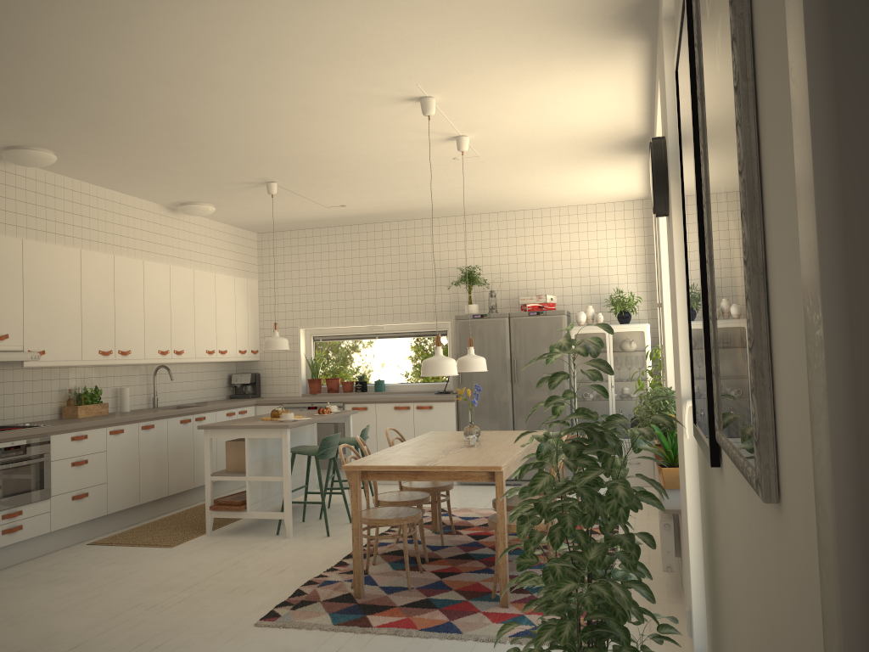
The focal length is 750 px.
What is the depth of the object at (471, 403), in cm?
511.3
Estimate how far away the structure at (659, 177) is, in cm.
350.2
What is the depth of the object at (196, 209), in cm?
735.9
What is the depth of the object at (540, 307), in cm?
784.3
